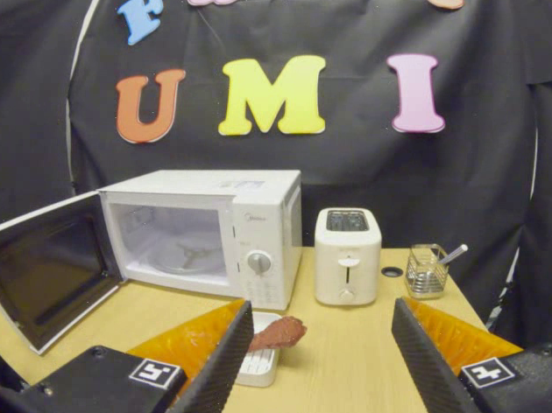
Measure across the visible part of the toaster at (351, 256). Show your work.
Real size ≈ 12.0 cm
Opposite edges: (314, 256), (378, 256)
Size in pixels = 378 - 314 = 64 px
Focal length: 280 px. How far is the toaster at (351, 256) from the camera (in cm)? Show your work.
Distance from the camera = focal length · real size / size in pixels = 280 · 12.0 / 64 = 52.5 cm
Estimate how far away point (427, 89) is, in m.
0.795
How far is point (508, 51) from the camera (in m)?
0.708
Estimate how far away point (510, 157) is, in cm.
78.2
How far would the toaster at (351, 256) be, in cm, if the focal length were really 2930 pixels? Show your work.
Distance from the camera = focal length · real size / size in pixels = 2930 · 12.0 / 64 = 549.4 cm
